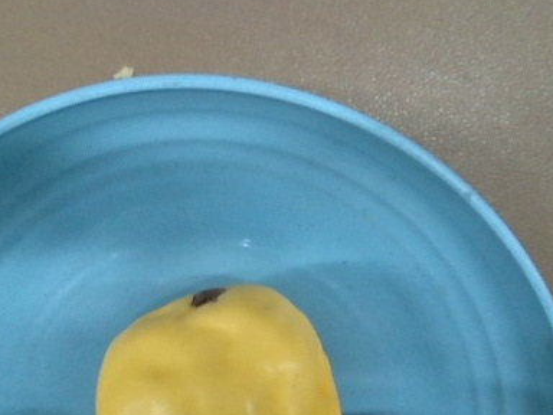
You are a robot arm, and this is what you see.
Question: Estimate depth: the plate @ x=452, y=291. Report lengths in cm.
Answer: Around 14.6 cm

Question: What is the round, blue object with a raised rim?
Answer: It is a blue dish, like a shallow bowl or plate.

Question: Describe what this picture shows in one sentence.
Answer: A yellow, fruit-like object with a dark spot on top sits in a round blue dish on a brown surface.

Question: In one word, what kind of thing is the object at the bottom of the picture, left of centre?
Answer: Fruit

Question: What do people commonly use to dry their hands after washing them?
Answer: A towel

